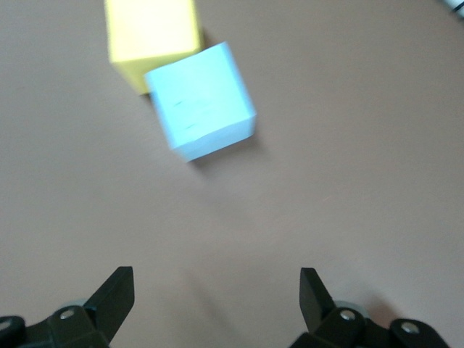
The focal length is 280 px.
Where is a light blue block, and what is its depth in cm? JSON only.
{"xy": [200, 97], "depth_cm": 19.9}
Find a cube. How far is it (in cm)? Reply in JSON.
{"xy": [152, 32], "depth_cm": 20.3}
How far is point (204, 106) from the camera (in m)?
0.198
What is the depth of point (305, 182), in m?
0.249
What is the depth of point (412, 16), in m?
0.263
